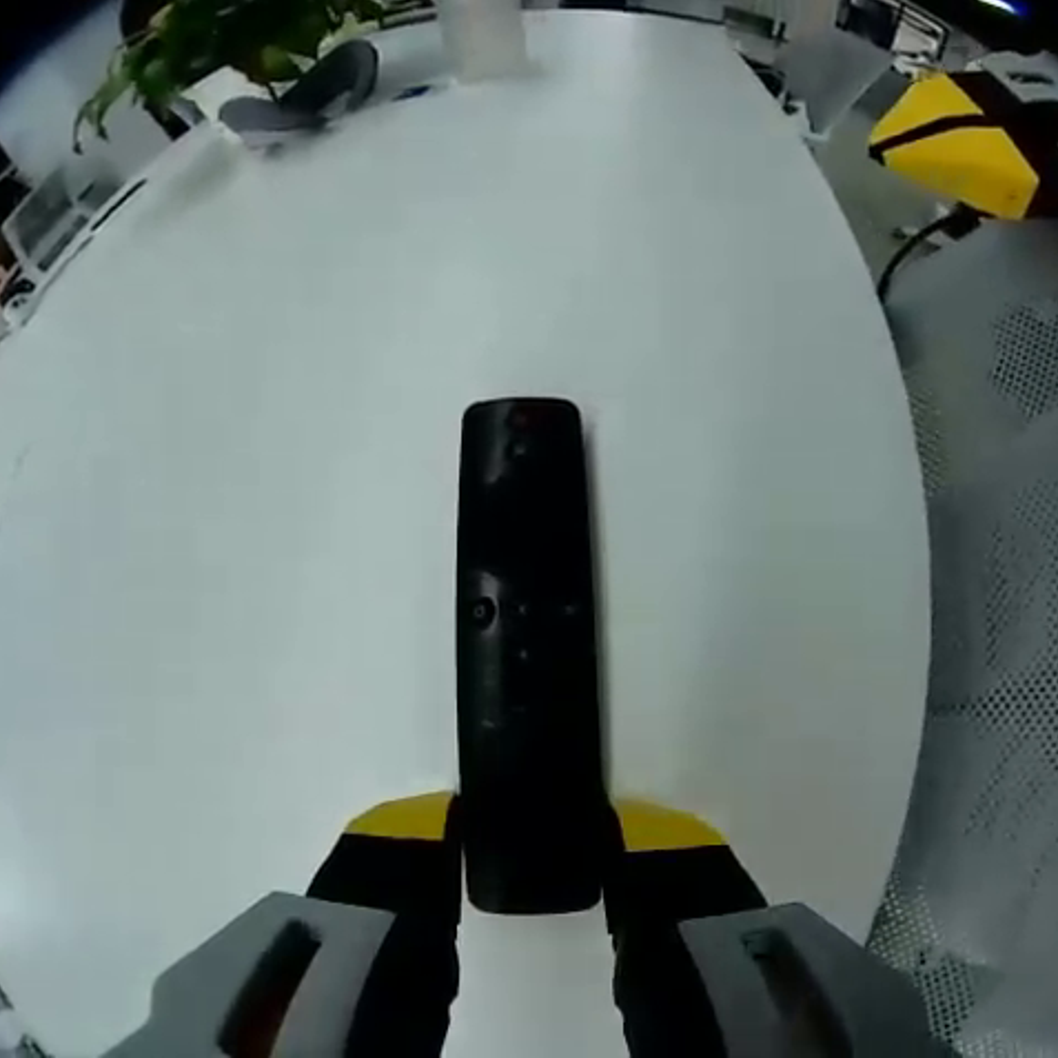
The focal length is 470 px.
the long black remote control real width: 35 mm
distance from camera to the long black remote control: 105 mm
